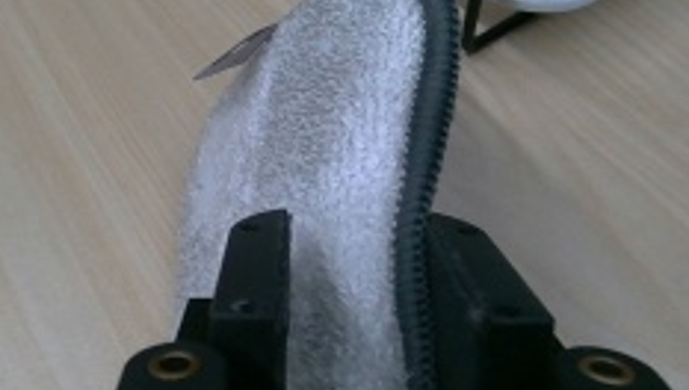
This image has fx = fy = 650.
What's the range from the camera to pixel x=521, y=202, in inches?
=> I'd estimate 7.3 inches.
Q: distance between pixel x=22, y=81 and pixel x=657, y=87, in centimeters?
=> Approximately 20.7 centimeters.
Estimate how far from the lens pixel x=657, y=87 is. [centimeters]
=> Maybe 20.5 centimeters.
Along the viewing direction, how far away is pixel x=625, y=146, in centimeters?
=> About 19.4 centimeters.
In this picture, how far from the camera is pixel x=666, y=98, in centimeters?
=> Its depth is about 20.2 centimeters.
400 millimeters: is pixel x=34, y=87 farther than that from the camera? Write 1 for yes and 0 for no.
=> 0
